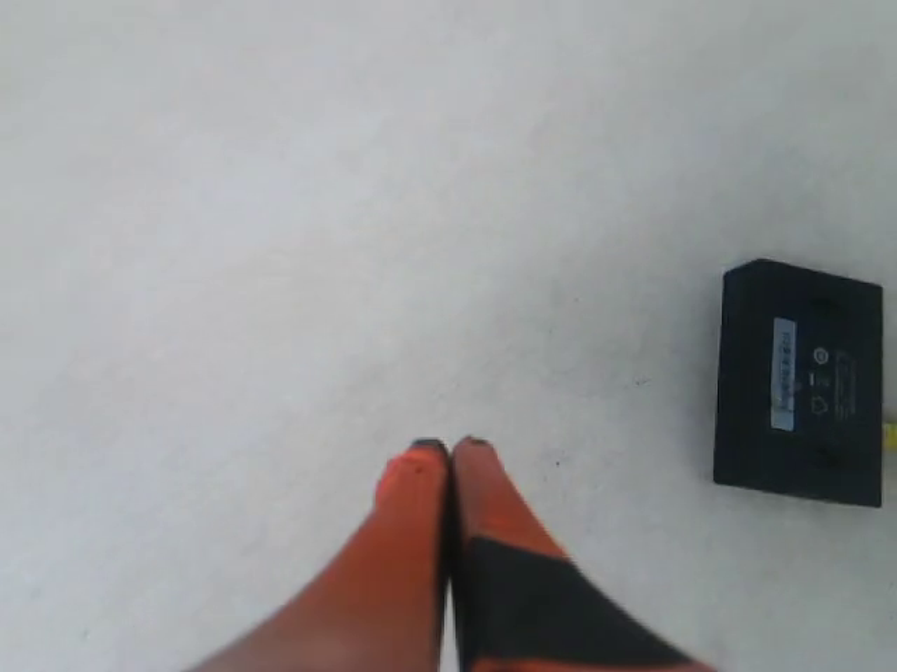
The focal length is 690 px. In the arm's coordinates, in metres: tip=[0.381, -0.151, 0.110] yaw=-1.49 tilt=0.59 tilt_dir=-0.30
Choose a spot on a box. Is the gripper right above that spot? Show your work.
Box: at (800, 381)
Spot straight below the gripper: (364, 462)
Offset right in the image ≈ 0.149 m
Offset up in the image ≈ 0.028 m
Image right, in the arm's axes = (cos(yaw), sin(yaw)) = (cos(-1.49), sin(-1.49)) = (0.081, -0.997)
Image up, in the arm's axes = (-sin(yaw), cos(yaw)) = (0.997, 0.081)
Move = offset right × image right + offset up × image up = 0.149 × (0.081, -0.997) + 0.028 × (0.997, 0.081) = (0.040, -0.146) m
New position = tip + move = (0.381, -0.151) + (0.040, -0.146) = (0.421, -0.297) m
Length of the move = √(0.040² + (-0.146)²) = 0.151 m
Lined up (within 0.02 m)? 0.151 ≥ 0.02, so no
